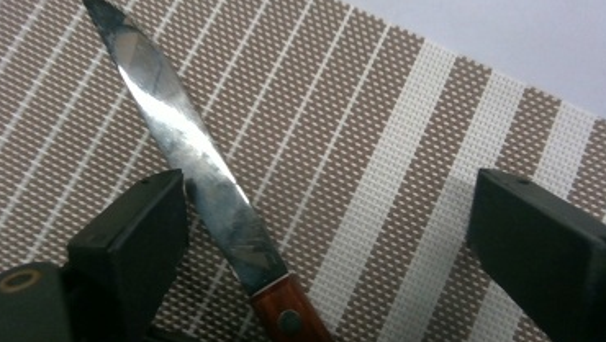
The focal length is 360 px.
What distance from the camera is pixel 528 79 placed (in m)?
0.108

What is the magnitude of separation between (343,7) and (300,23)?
0.014 m

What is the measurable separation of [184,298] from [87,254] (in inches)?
1.82

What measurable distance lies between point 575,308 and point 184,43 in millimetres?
113

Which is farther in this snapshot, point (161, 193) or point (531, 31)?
point (531, 31)

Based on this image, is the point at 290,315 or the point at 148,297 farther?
the point at 290,315

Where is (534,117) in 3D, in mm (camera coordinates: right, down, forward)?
(69, -16, 107)

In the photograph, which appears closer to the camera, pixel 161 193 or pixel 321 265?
pixel 161 193

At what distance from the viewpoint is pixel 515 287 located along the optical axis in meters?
0.075

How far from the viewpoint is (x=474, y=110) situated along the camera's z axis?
0.349ft

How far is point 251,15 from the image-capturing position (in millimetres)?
108

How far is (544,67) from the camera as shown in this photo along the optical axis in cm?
10.9

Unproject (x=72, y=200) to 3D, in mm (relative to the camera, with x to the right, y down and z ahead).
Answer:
(-66, 8, 99)

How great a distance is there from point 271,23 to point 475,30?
0.208ft

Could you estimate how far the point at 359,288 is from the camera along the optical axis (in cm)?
9.8

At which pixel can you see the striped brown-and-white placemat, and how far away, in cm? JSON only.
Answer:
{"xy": [372, 135], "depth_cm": 10.4}

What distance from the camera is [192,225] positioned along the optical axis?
0.099 meters

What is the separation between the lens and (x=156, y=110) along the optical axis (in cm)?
10.2
